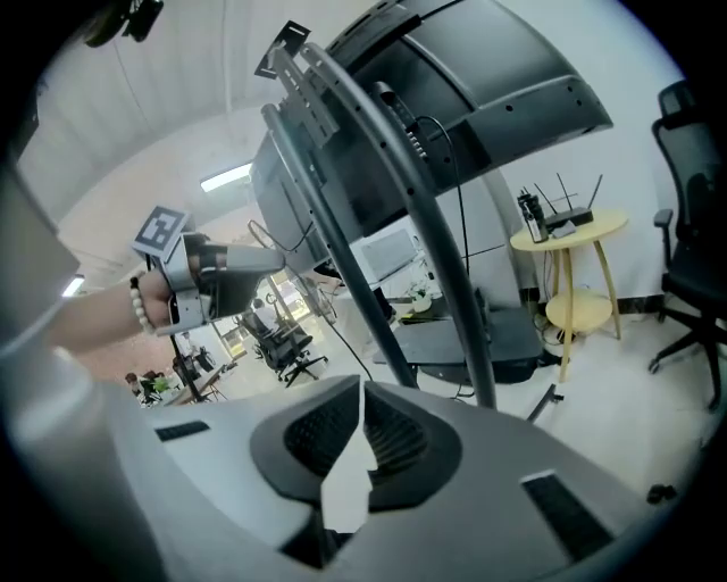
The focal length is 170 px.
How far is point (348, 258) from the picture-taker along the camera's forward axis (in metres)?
0.386

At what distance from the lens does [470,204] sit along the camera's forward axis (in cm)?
83.3

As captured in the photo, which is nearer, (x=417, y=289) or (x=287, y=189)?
(x=287, y=189)

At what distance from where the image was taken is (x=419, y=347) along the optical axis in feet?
1.673

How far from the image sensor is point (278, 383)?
6.885 feet

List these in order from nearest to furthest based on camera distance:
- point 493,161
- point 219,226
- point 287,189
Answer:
point 493,161 → point 287,189 → point 219,226

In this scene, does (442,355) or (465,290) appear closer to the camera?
(465,290)

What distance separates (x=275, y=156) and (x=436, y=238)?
0.558m

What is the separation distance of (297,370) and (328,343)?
0.792m

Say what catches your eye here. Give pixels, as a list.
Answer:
- yellow table (568, 234)

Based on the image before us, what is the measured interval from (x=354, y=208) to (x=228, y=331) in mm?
6177

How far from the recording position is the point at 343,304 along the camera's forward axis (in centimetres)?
171.1

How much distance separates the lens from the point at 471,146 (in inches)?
9.18

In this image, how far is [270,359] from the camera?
1708 mm

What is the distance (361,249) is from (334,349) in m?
1.781

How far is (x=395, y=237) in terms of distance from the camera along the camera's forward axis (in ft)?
4.005

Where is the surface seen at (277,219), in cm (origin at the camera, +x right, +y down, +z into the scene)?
(-37.9, -31.0, 68.3)

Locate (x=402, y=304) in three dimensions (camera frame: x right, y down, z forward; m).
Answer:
(0.651, 0.235, 2.784)
